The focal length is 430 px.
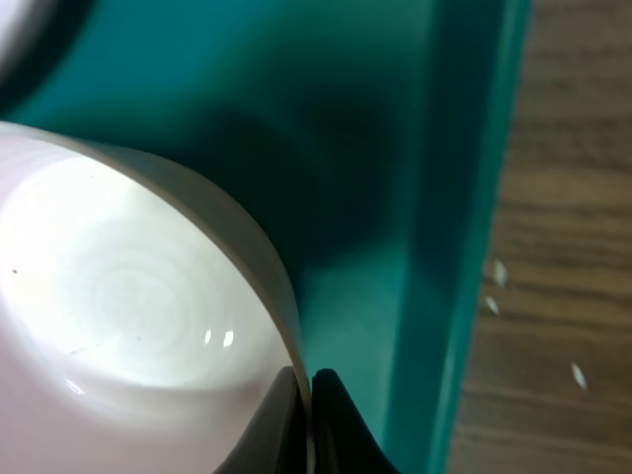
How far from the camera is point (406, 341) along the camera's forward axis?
12.6 centimetres

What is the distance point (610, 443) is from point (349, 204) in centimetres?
10.8

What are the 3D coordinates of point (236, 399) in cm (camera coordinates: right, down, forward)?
(-2.5, 5.1, 13.3)

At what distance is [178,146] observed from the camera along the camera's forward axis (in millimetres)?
116

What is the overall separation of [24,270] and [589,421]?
0.18m

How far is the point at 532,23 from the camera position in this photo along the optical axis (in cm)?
9.7

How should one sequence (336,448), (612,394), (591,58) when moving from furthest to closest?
(612,394) → (591,58) → (336,448)

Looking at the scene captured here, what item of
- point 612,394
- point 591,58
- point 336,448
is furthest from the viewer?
point 612,394

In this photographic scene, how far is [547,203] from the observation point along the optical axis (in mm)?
110

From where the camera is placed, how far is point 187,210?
114 millimetres

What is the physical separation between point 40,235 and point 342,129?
0.09 metres

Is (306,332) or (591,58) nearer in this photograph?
(591,58)

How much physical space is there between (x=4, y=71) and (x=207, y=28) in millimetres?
58

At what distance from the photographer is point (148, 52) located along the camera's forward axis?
0.353 ft

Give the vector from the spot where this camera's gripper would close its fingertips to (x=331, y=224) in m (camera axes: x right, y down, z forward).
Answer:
(0.006, -0.038, 0.022)

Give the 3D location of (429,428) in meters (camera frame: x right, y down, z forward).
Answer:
(0.036, 0.060, 0.135)

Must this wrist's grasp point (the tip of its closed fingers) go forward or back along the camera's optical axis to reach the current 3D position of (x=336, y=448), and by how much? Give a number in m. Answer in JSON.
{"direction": "back", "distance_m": 0.034}

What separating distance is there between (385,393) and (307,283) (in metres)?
0.04

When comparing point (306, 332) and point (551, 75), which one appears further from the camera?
point (306, 332)

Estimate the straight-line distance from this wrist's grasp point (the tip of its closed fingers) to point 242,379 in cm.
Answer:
4.4

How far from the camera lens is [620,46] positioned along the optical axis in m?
0.10

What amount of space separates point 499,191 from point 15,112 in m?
0.13

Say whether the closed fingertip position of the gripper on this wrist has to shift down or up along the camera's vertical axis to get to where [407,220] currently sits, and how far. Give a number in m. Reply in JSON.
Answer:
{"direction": "up", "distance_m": 0.039}

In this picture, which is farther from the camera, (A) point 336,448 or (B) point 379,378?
(B) point 379,378

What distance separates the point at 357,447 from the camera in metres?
0.06

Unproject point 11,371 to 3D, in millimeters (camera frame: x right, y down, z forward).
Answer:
(-93, 41, 128)

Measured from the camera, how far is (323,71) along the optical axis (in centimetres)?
10.4
